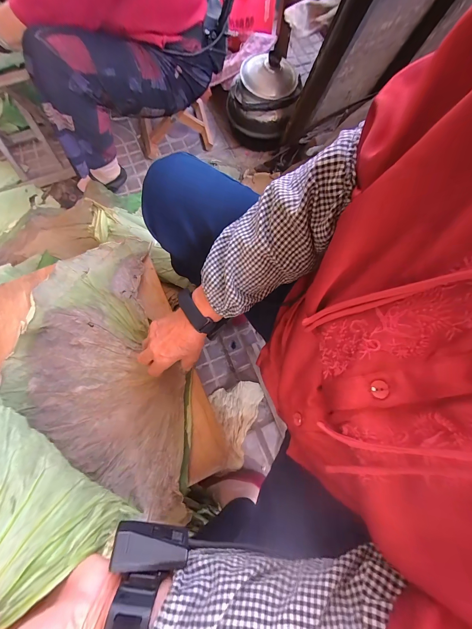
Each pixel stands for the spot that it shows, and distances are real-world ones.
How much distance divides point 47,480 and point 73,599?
0.139m

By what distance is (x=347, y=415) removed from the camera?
21.3cm

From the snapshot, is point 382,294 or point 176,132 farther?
point 176,132

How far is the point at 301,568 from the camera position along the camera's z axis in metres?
0.252

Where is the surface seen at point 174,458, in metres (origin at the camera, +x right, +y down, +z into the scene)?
(-0.103, 0.240, 0.447)

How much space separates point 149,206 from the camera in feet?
1.330

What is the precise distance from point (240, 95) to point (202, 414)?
99.5 centimetres

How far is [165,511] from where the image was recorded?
443 mm

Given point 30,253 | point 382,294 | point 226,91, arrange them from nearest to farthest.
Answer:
point 382,294 → point 30,253 → point 226,91

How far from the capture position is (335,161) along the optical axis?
0.838ft

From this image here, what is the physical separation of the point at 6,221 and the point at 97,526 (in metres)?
1.004

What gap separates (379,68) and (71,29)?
825 millimetres

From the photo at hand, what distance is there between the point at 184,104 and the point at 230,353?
0.730 metres

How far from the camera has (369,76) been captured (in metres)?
0.810

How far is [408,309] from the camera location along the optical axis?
7.49 inches

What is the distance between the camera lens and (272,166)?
0.955 metres

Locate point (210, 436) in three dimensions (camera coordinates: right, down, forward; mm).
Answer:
(-44, 214, 470)

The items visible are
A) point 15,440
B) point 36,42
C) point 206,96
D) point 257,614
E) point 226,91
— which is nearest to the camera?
point 257,614

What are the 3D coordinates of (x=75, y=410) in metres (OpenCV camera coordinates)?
(-0.279, 0.168, 0.465)

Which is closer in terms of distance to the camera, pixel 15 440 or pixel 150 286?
pixel 15 440

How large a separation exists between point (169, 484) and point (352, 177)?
494 mm

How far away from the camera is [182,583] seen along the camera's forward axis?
9.47 inches
